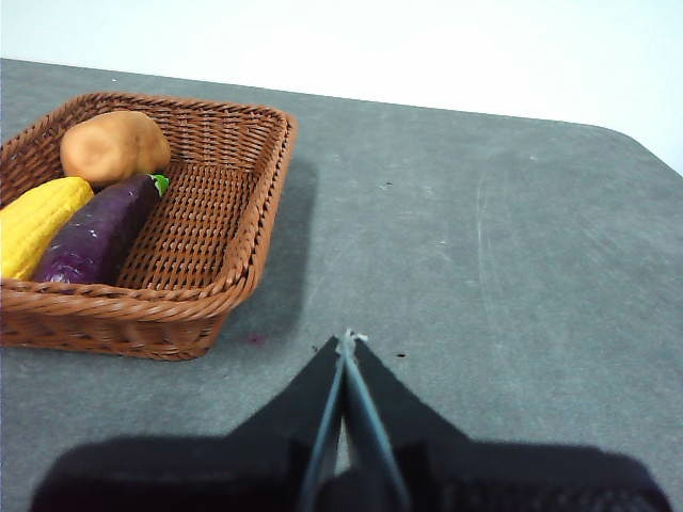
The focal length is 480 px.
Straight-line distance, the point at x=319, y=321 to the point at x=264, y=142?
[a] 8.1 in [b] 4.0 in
[a]
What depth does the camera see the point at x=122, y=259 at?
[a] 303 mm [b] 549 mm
[a]
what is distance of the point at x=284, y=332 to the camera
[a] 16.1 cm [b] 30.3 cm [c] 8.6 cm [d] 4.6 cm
[b]
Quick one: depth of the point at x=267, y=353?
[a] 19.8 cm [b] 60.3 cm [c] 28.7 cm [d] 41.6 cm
[c]
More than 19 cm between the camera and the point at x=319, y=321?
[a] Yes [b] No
[a]
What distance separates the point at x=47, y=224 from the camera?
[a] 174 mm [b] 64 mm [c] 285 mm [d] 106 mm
[c]
